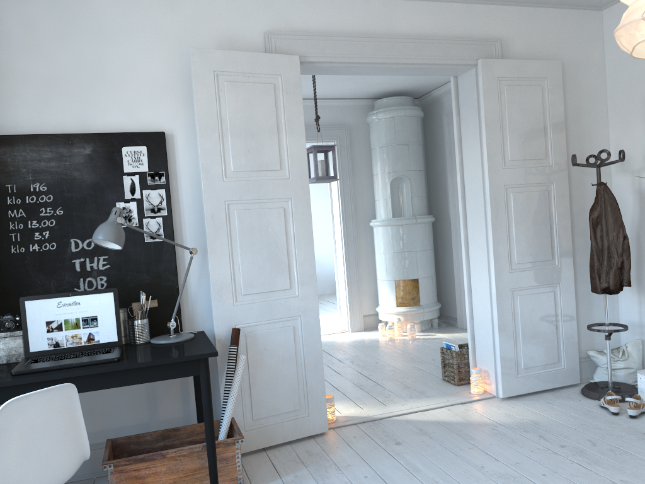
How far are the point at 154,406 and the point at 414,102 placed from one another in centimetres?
511

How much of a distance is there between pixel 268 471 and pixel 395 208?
13.3ft

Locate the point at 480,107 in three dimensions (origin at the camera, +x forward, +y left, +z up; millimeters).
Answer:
(3814, -1082, 988)

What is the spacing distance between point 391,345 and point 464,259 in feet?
6.58

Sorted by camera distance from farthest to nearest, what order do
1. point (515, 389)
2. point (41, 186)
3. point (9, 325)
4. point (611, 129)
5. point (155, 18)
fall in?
point (611, 129) → point (515, 389) → point (155, 18) → point (41, 186) → point (9, 325)

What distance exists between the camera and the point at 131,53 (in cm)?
318

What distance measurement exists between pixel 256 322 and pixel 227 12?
1.86 metres

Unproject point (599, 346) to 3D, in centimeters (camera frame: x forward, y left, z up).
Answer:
(423, -210, -72)

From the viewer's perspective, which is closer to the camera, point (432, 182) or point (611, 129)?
point (611, 129)

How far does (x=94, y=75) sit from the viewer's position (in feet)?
10.2

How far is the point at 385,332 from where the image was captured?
6.39 meters

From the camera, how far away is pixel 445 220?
6800 mm

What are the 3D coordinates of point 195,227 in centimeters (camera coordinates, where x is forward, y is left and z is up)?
(330, 75, 14)

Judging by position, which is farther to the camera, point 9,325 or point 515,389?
point 515,389

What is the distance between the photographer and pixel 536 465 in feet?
9.35

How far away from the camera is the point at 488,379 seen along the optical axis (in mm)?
4036

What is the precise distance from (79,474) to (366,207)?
4.59 metres

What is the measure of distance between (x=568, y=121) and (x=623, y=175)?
1.89 ft

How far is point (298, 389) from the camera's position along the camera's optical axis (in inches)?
134

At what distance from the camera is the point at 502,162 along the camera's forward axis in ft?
12.6

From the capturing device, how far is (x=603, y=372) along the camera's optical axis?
4.06 m

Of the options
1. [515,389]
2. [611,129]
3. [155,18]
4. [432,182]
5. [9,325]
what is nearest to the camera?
[9,325]

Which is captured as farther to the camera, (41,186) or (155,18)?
(155,18)
